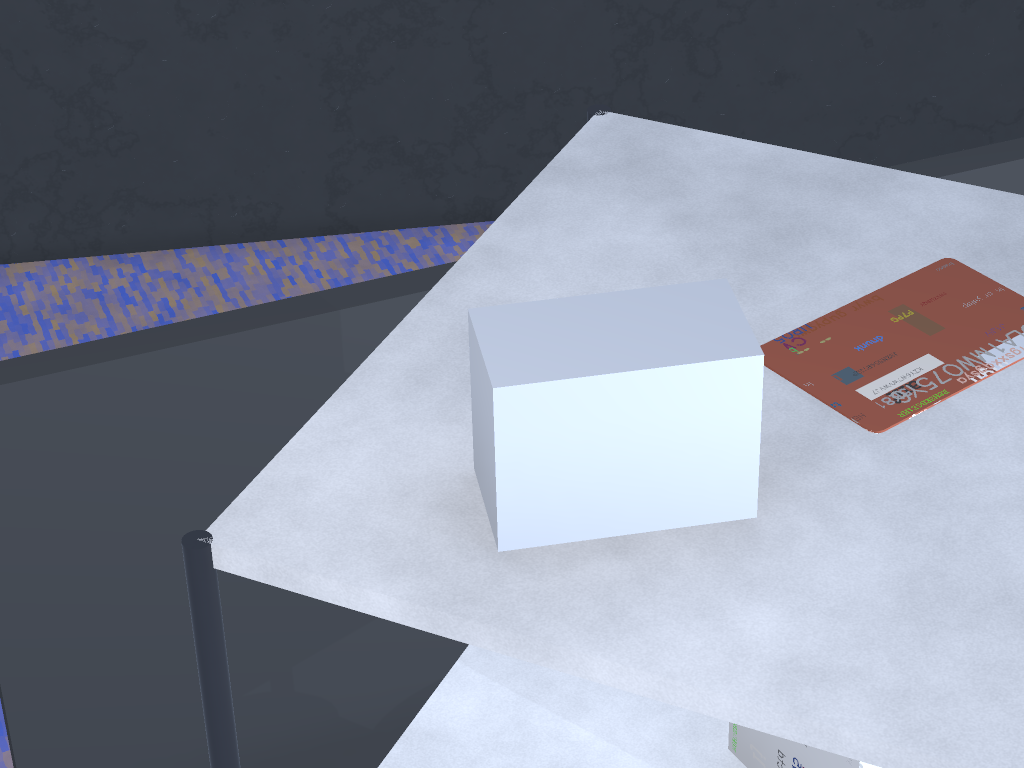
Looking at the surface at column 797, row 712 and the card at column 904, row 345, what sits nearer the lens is the surface at column 797, row 712.
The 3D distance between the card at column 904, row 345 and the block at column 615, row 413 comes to 5.2 in.
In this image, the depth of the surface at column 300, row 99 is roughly 129.3 in.
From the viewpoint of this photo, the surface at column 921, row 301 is 28.5 in away.
